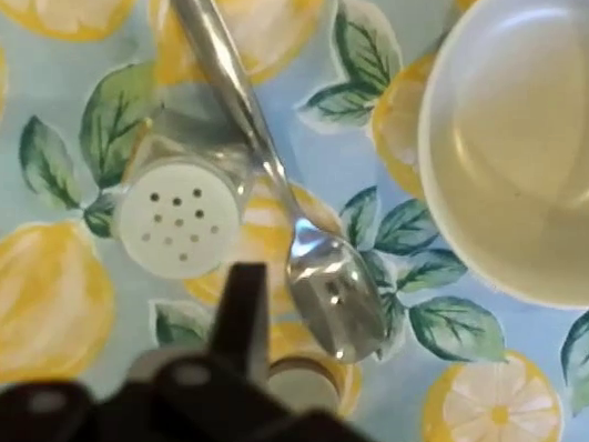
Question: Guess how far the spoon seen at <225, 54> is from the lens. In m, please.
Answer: Around 0.351 m.

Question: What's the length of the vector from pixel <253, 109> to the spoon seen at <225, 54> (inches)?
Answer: Around 1.0 in.

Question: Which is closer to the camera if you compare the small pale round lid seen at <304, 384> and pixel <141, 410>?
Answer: Should be pixel <141, 410>.

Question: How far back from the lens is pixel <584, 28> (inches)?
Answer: Looks like 14.0 in.

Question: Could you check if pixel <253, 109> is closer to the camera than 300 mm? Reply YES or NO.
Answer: NO

